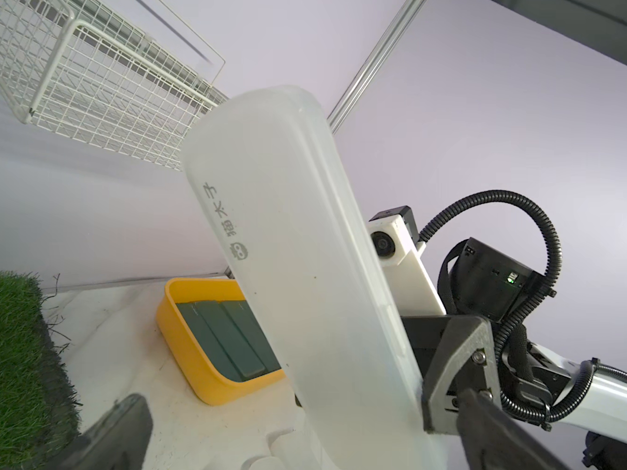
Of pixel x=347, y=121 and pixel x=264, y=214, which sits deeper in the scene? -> pixel x=347, y=121
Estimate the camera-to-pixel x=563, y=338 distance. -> 26.0 inches
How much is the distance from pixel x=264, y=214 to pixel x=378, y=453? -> 5.3 inches
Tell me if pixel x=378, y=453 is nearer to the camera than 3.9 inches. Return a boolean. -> false
